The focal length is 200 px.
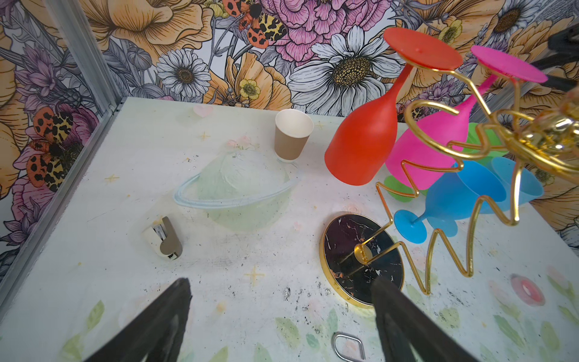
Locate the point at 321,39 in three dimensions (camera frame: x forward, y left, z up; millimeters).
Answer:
(503, -96, 311)

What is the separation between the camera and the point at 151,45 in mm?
472

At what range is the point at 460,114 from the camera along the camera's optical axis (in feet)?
0.849

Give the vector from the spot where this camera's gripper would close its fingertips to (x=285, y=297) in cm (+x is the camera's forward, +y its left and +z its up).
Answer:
(23.1, -0.6, -13.4)

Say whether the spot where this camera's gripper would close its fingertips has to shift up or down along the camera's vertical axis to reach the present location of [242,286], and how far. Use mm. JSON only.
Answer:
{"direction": "down", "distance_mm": 116}

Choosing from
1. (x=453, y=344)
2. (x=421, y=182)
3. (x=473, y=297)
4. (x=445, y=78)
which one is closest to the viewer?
(x=453, y=344)

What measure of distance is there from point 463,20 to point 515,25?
16.1 cm

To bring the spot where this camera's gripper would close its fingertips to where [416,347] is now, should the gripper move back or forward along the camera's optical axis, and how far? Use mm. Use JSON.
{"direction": "back", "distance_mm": 21}

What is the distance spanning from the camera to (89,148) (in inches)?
18.27

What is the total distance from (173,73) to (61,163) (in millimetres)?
300

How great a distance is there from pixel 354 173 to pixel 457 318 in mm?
325

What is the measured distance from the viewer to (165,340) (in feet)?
0.257

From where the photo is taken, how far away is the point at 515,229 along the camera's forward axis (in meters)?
0.508

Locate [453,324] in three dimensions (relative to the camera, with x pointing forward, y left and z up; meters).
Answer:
(0.350, -0.295, -0.241)

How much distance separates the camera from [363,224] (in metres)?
0.408

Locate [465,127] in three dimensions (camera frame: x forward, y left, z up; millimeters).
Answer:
(265, -239, 57)

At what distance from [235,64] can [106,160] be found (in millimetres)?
353

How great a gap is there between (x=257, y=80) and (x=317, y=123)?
0.672 ft

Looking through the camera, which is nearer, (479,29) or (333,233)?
(333,233)

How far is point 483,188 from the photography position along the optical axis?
35.0cm

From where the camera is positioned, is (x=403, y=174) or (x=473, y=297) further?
(x=473, y=297)

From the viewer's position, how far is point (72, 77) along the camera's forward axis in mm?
430

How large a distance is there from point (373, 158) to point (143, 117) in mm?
524

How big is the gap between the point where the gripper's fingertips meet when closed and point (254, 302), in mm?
260

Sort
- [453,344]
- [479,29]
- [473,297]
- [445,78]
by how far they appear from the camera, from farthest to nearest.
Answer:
[445,78] > [479,29] > [473,297] > [453,344]

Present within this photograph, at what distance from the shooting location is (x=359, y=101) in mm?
648

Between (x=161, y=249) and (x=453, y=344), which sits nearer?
(x=453, y=344)
